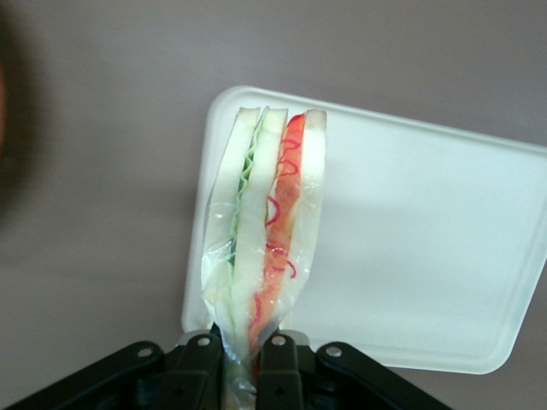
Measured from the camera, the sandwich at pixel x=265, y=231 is five inches away.
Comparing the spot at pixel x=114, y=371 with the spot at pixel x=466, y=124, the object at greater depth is the spot at pixel x=466, y=124.
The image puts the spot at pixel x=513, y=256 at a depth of fourteen inches.
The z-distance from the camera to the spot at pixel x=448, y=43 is twelve inches.
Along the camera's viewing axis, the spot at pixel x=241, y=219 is five inches out.
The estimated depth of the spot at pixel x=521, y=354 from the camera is sixteen inches.
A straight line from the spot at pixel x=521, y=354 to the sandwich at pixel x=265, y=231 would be seventeen inches long.
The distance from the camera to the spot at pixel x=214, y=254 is five inches.
